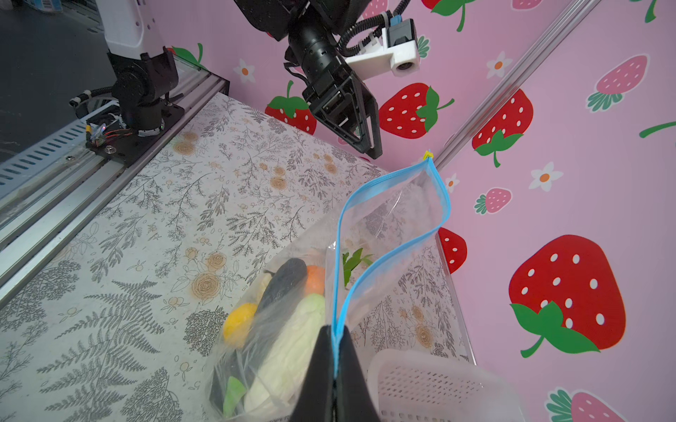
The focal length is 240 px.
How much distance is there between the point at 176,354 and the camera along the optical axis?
0.977 ft

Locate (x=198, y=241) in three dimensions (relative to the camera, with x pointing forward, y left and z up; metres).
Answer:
(0.394, 0.227, -0.056)

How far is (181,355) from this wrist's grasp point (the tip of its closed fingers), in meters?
0.309

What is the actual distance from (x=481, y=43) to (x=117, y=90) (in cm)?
80.6

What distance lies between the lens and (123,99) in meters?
0.406

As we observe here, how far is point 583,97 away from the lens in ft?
1.627

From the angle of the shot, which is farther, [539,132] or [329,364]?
[539,132]

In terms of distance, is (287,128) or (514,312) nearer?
(514,312)

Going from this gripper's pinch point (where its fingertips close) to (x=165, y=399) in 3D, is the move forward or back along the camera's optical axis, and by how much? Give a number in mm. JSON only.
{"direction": "forward", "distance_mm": 176}

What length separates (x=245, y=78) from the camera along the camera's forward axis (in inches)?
27.76

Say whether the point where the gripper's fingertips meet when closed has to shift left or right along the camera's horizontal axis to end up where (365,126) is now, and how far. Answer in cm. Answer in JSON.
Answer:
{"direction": "right", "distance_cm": 3.9}

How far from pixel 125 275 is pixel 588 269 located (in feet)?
2.372

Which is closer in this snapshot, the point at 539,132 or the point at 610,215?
the point at 610,215

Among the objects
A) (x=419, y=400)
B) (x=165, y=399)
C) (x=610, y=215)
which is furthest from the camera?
(x=610, y=215)

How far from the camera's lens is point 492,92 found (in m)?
0.689

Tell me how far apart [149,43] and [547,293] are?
79.6cm

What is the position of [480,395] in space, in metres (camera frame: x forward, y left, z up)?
(0.363, -0.224, -0.273)

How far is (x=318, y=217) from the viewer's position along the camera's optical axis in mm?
548

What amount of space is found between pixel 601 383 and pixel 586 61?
587 millimetres

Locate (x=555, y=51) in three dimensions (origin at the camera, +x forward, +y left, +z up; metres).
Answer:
(0.586, -0.548, 0.358)

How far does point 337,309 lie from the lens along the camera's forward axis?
9.3 centimetres

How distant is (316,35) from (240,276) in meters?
0.355

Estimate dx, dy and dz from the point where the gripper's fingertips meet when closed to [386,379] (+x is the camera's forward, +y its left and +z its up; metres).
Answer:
(0.225, -0.070, -0.170)

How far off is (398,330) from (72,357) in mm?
463

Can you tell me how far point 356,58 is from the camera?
30.1cm

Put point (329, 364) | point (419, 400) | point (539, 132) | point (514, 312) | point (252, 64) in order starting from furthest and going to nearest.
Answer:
point (252, 64)
point (539, 132)
point (514, 312)
point (419, 400)
point (329, 364)

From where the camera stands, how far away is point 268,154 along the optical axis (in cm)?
60.2
